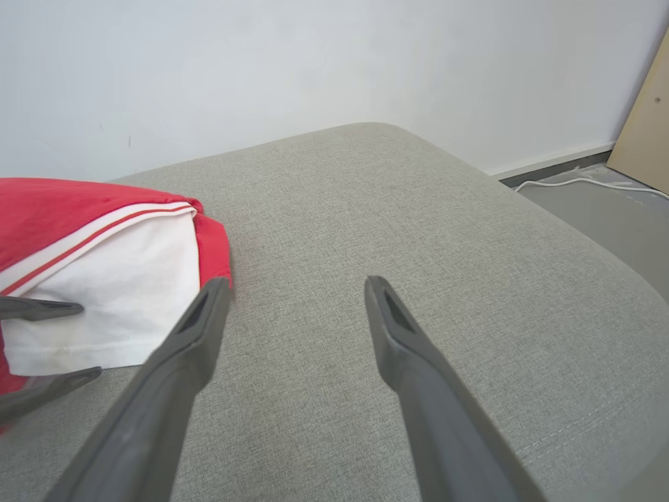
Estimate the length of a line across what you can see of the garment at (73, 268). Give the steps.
Actual size ≈ 13.2 cm
Opposite edges: (54, 180), (94, 365)
Size in the image = sqrt((94 - 54)^2 + (365 - 180)^2) = 189 px
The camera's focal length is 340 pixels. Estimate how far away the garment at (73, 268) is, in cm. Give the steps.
Depth = focal length * actual size / size in the image = 340 * 13.2 / 189 = 23.7 cm
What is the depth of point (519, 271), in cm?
27.0
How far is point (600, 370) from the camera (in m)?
0.217
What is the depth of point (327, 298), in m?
0.255
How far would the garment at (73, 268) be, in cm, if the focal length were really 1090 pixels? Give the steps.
Depth = focal length * actual size / size in the image = 1090 * 13.2 / 189 = 76.1 cm
